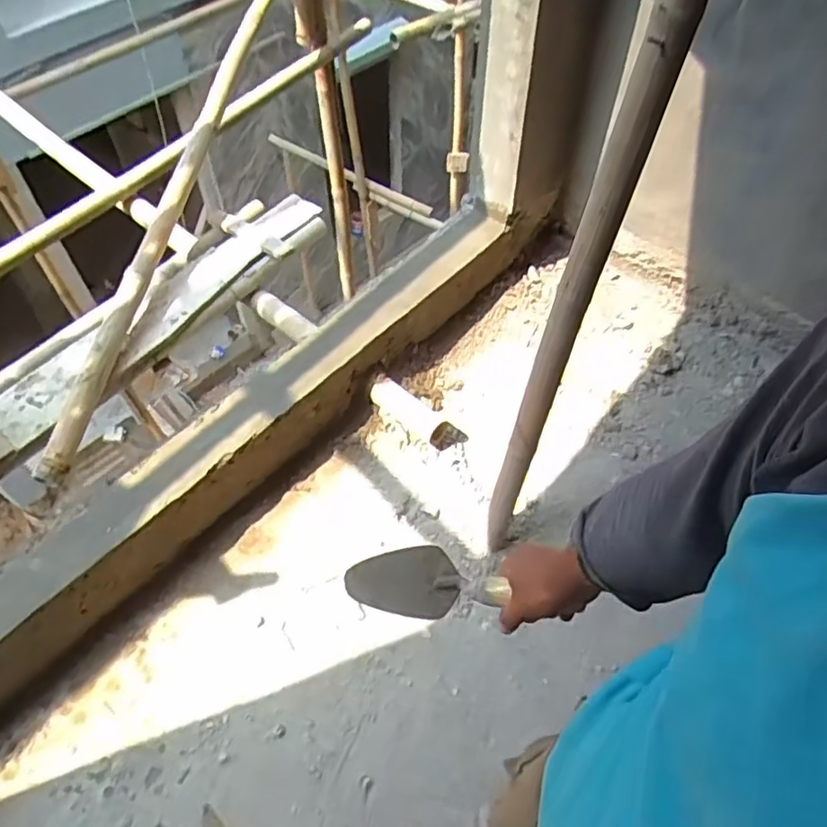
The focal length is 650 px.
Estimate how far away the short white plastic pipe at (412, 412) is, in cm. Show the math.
Endpoints: (373, 382), (466, 437)
True size ≈ 27.6 cm
Apparent size = √((466 - 373)² + (437 - 382)²) = 108 px
Distance from the camera = focal length · true size / apparent size = 650 · 27.6 / 108 = 166.1 cm
